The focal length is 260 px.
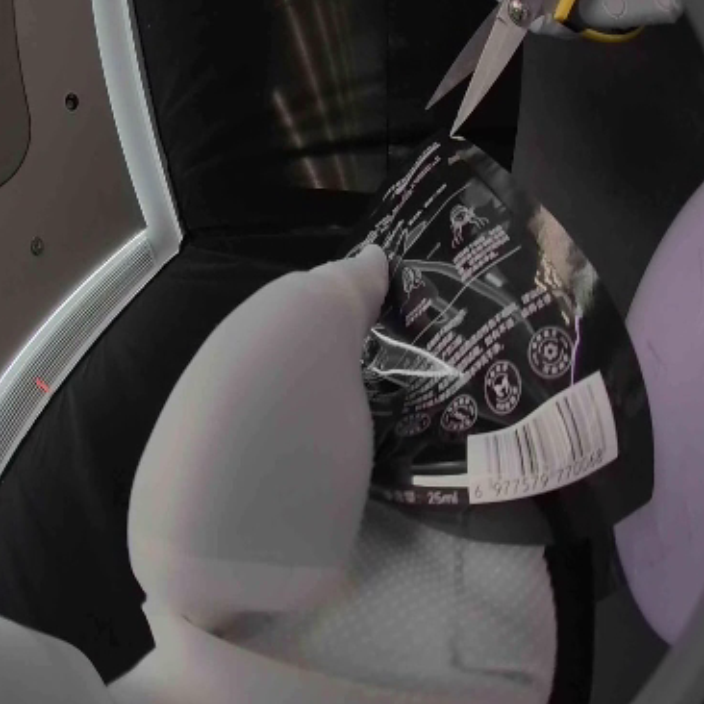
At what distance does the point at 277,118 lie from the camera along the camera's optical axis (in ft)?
3.106

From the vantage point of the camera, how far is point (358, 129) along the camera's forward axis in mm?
942

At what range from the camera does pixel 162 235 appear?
1254 millimetres

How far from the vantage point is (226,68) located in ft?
2.613

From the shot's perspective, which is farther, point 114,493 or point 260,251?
point 260,251

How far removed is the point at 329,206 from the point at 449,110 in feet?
2.152

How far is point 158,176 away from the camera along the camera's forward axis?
1.106 meters

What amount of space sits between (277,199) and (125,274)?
934mm

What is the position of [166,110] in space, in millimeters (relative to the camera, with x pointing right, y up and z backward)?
(-984, 1044, -924)

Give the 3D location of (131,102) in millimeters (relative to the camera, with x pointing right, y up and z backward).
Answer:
(-1123, 1031, -777)

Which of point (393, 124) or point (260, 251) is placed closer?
point (393, 124)

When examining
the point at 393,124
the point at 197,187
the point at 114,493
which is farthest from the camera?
the point at 197,187

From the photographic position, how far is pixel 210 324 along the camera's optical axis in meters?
0.965

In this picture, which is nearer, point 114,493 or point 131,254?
point 114,493

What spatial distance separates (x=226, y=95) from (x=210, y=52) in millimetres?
188

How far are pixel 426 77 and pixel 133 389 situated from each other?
1.471 meters

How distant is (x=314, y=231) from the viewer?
129.3 cm

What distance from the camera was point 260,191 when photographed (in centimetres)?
119.3

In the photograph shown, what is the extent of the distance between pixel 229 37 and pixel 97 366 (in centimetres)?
134.2

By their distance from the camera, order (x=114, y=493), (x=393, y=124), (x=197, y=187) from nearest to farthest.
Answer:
1. (x=114, y=493)
2. (x=393, y=124)
3. (x=197, y=187)

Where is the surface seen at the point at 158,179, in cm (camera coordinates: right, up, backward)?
(-112.2, 80.1, -111.2)

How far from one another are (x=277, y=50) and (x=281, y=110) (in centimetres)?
21.8

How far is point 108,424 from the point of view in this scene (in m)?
0.657
